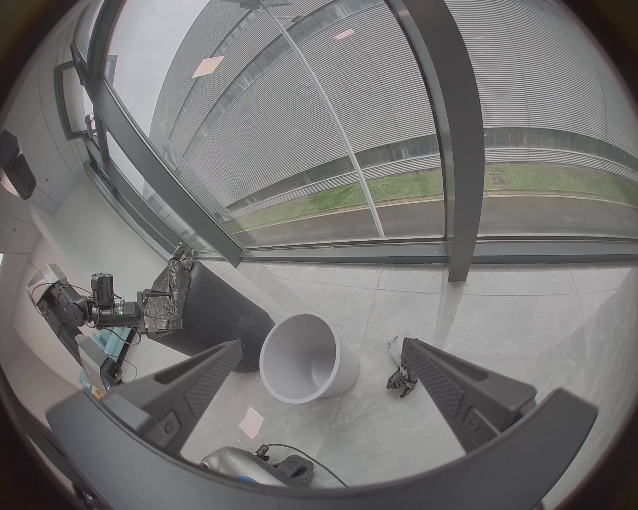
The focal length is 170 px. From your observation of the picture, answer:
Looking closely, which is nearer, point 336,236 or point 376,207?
point 376,207

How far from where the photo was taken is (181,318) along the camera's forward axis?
39.5cm

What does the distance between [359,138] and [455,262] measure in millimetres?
473

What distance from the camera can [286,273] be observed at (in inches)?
39.14

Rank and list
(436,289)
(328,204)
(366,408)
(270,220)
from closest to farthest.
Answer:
(366,408) < (436,289) < (328,204) < (270,220)

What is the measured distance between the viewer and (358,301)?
660 millimetres

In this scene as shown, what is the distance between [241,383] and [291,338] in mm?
447

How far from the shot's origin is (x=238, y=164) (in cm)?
68.0

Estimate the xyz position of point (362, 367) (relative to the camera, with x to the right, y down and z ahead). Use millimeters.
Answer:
(139, 359, 490)

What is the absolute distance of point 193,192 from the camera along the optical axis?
0.995 meters

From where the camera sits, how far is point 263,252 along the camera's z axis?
1.202 meters

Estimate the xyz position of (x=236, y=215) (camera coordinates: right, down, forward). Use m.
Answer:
(-0.529, -0.261, 1.025)

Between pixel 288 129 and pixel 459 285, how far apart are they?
78.0cm

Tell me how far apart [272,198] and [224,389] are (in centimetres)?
96.4

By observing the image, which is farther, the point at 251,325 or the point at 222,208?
the point at 222,208

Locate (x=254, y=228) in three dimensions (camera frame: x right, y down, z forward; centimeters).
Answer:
(-42.1, -17.7, 107.5)

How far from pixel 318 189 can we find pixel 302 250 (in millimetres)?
412

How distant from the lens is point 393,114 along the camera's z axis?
0.350 meters

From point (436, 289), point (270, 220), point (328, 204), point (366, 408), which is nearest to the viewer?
point (366, 408)

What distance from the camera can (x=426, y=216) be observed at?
0.552m

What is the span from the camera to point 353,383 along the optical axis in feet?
1.471

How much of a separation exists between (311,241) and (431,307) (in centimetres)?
65.8
